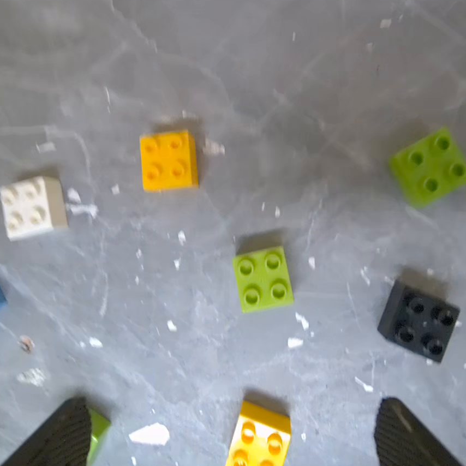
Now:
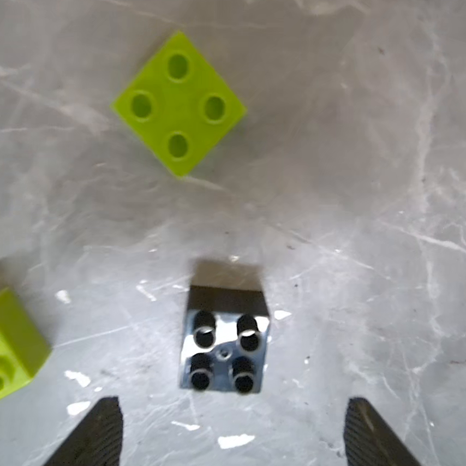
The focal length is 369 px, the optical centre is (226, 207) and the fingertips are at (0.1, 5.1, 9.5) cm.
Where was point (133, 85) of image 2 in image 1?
[415, 146]
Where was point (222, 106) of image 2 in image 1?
[463, 170]
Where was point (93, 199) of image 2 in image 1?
[350, 207]
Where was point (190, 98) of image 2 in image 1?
[446, 161]
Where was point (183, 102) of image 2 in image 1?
[441, 162]
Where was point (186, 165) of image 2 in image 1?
[430, 198]
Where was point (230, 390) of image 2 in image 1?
[423, 355]
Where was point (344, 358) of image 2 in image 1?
out of view
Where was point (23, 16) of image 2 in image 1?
[345, 100]
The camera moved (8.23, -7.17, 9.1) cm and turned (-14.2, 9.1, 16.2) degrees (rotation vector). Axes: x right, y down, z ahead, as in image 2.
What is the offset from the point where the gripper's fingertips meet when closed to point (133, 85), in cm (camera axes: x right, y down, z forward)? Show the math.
Same point in image 1: (415, 146)
Lens distortion: small
Corrected for the turn = (415, 146) rotated by (14.2, -9.1, -16.2) degrees = (322, 9)
Shift in x = 322 - 133 = 189 px
Pixels from centre = 322 - 226 = 96 px
Depth = (focal length · move right - pixels from centre · move ahead) / shift = (369 · 8.23 - 96 · 9.1) / 189 = (3036.87 - 873.6) / 189 = 2163.27 / 189 = 11.4 cm
Right of the camera ≈ -2.9 cm
Down from the camera ≈ -3.6 cm
Offset = (right, down, depth) - fingertips = (-2.9, -3.6, 11.4) - (0.1, 5.1, 9.5) = (-3.0, -8.7, 1.9) cm
Would closing now pinch that exact spot? no
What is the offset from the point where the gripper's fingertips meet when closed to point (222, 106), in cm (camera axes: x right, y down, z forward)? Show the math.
Same point in image 1: (463, 170)
Lens distortion: small
Corrected for the turn = (463, 170) rotated by (14.2, -9.1, -16.2) degrees = (370, 24)
Shift in x = 370 - 222 = 148 px
Pixels from centre = 370 - 226 = 144 px
Depth = (focal length · move right - pixels from centre · move ahead) / shift = (369 · 8.23 - 144 · 9.1) / 148 = (3036.87 - 1310.4) / 148 = 1726.47 / 148 = 11.7 cm
Right of the camera ≈ -0.1 cm
Down from the camera ≈ -3.0 cm
Offset = (right, down, depth) - fingertips = (-0.1, -3.0, 11.7) - (0.1, 5.1, 9.5) = (-0.2, -8.1, 2.2) cm
Would closing now pinch that exact spot? no
